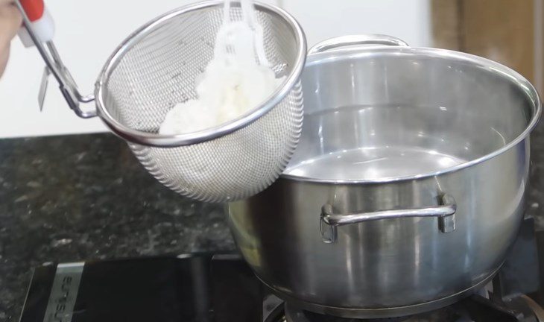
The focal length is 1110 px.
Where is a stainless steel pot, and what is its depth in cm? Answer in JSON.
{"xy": [394, 181], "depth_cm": 78.6}
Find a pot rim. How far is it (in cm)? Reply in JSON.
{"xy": [430, 54], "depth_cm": 100.2}
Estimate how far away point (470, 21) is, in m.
1.327
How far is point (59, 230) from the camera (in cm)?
105.5
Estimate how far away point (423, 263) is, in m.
0.818
